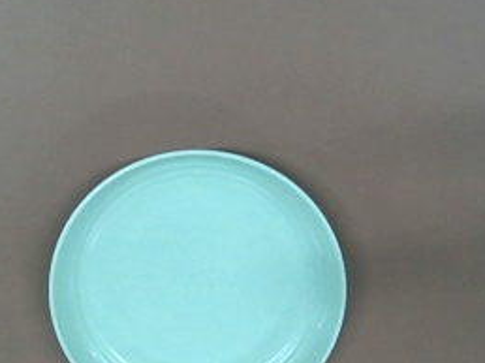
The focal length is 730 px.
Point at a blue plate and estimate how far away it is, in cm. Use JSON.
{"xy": [198, 281], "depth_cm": 50.5}
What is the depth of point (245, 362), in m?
0.521
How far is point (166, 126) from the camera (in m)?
0.480
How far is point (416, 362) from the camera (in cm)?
52.7
